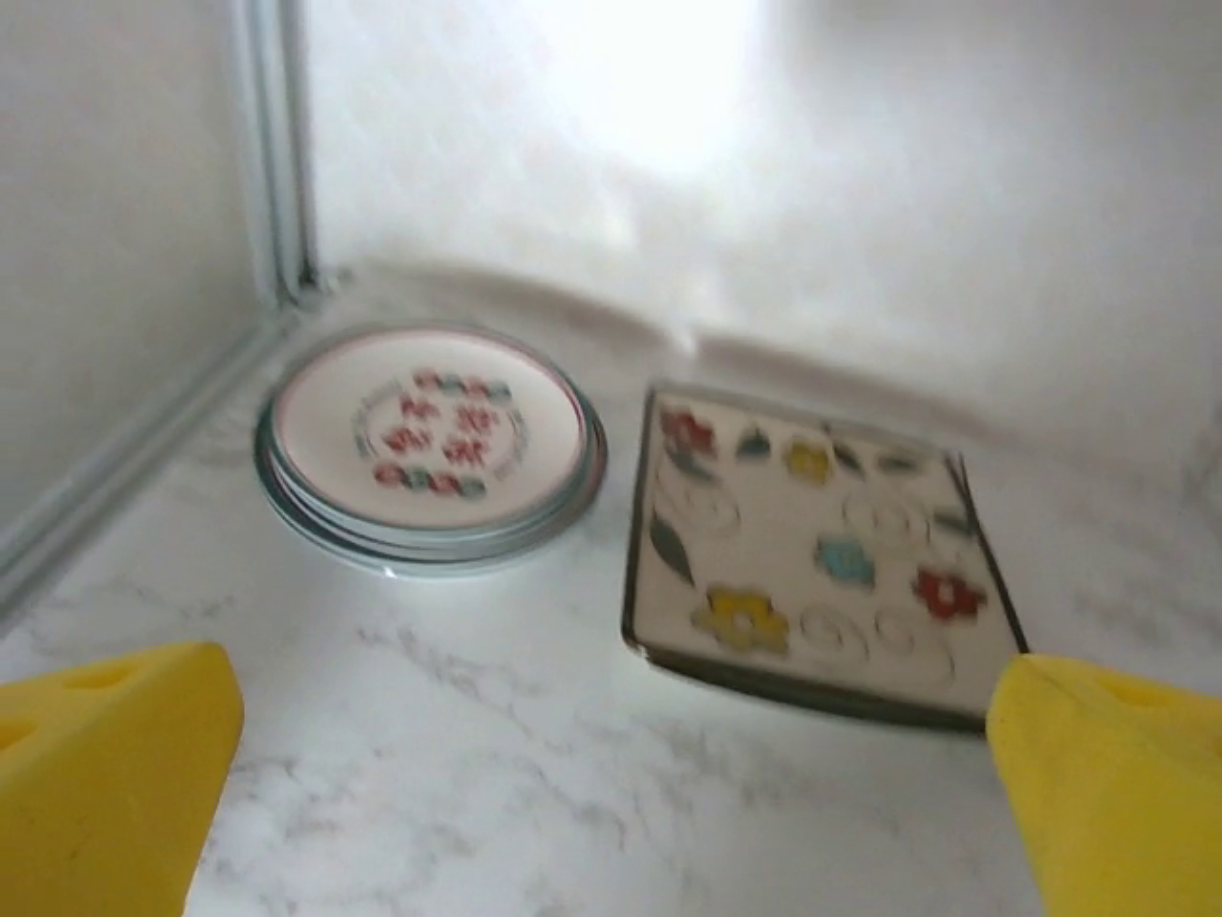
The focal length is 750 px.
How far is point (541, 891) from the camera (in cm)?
29.4
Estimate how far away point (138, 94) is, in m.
0.414
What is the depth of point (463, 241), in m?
0.585
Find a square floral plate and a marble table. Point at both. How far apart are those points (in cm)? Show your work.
Square floral plate: at (818, 560), depth ≈ 40.9 cm
Marble table: at (478, 774), depth ≈ 32.4 cm
Difference across the image ≈ 19.0 cm
Depth difference = 40.9 − 32.4 = 8.5 cm
Distance = √(difference across the image² + depth difference²) = √(19.0² + 8.5²) = 20.8 cm
